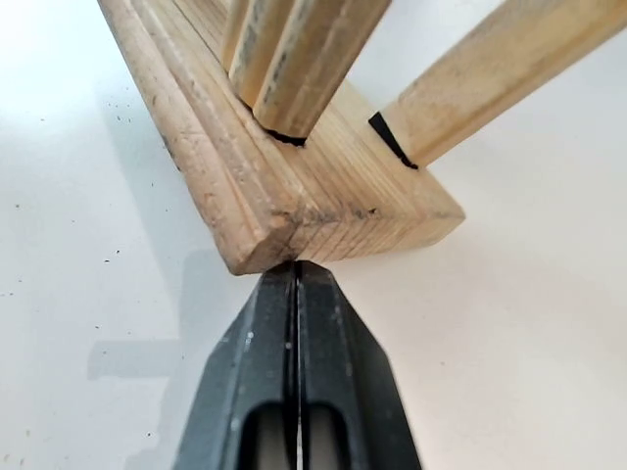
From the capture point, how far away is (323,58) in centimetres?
7.3

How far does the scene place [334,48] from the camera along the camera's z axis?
0.071m

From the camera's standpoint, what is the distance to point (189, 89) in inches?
3.61

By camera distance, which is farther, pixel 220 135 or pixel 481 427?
pixel 481 427

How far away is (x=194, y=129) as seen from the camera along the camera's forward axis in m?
0.087

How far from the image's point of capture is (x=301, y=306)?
68mm

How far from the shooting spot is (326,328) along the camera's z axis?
64 millimetres

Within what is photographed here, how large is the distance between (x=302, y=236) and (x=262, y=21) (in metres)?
0.056

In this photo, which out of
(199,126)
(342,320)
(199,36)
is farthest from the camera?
(199,36)

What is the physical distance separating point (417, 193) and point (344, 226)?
2.70 inches

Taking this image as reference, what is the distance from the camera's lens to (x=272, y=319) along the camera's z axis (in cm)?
6.5

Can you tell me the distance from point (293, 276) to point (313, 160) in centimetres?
4.0

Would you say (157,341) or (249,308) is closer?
(249,308)

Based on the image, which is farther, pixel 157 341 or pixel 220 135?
pixel 157 341

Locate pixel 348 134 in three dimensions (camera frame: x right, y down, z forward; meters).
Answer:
(0.020, -0.054, 0.137)

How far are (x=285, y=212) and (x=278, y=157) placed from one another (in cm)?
2.2

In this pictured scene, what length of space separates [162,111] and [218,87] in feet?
0.066

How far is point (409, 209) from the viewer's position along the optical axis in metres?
0.117

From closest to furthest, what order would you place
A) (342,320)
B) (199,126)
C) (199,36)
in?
(342,320) → (199,126) → (199,36)

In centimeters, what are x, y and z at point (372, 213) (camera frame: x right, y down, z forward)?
(2.1, -1.2, 9.5)

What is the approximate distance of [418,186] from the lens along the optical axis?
14.6 cm

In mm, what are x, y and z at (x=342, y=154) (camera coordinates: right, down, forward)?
(14, -37, 112)

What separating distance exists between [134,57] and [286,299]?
0.359ft
